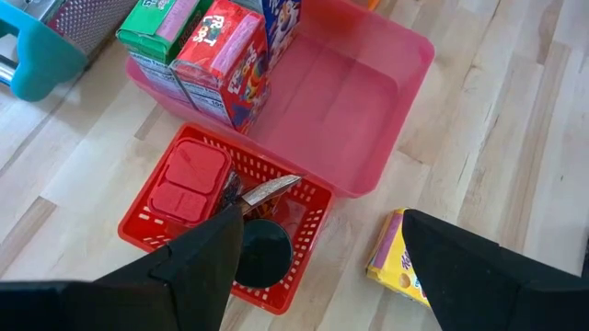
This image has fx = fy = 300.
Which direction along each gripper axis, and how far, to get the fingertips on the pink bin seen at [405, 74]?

right by 11.4 centimetres, up by 4.1 centimetres, forward by 26.4 centimetres

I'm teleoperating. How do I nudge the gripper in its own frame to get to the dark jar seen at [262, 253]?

left by 3.2 centimetres, down by 5.9 centimetres, forward by 6.2 centimetres

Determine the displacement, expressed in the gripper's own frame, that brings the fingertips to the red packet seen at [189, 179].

left by 9.2 centimetres, down by 3.0 centimetres, forward by 11.3 centimetres

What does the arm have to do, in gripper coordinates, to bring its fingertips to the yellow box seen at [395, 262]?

right by 7.7 centimetres, down by 11.3 centimetres, forward by 12.3 centimetres

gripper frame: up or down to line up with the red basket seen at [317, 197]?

down

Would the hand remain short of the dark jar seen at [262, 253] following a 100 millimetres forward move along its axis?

no

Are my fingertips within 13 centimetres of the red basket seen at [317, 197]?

no

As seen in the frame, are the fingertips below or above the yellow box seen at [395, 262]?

above

